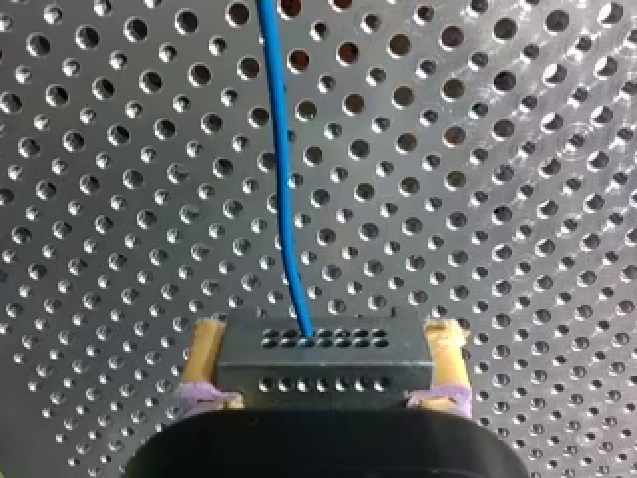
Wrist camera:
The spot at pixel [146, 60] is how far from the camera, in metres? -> The depth is 0.240 m.
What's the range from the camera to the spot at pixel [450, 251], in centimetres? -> Its depth is about 28.0 cm.
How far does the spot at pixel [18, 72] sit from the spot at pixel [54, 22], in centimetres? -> roughly 2.7 cm
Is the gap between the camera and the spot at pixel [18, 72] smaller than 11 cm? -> no
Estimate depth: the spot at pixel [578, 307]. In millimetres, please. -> 301 mm.
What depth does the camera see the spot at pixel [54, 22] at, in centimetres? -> It's about 23.3 cm away.
